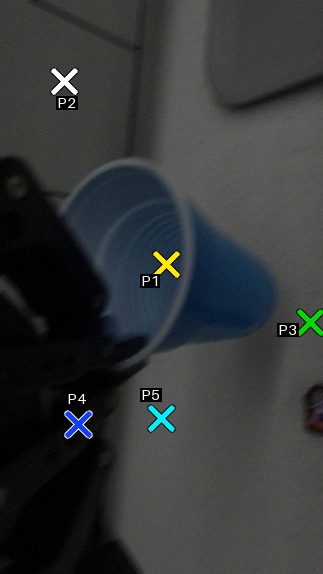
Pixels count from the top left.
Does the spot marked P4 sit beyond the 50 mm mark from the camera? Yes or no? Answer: Yes.
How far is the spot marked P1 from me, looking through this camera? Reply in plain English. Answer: It's roughly 229 mm from the lens.
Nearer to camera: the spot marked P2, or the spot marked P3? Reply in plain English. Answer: The spot marked P3, by the look of it.
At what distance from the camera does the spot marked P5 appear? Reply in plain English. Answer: Depth: 432 mm.
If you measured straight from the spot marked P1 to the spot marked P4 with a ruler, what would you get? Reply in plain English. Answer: approx 144 mm
